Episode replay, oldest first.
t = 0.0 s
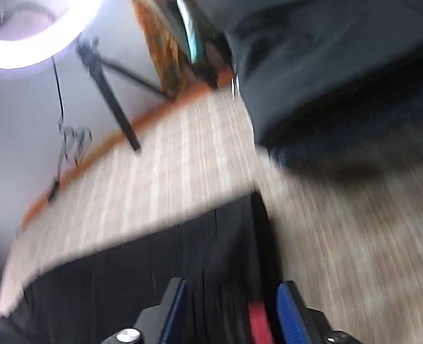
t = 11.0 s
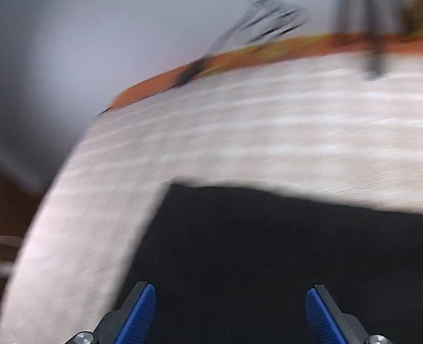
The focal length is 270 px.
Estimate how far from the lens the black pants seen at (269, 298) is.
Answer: roughly 0.164 m
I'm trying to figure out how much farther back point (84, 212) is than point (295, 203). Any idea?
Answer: roughly 0.141 m
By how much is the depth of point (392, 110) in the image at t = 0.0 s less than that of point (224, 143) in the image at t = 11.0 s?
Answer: 0.083 m
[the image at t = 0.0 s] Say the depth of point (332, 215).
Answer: roughly 0.200 m
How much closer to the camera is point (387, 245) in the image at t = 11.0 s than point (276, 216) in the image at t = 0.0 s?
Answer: 0.079 m
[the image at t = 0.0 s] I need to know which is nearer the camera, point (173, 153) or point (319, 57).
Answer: point (319, 57)
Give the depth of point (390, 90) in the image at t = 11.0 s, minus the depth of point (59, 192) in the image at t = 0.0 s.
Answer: -0.286 m
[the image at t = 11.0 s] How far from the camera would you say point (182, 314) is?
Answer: roughly 0.181 m
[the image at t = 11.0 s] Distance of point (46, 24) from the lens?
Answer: roughly 0.398 m
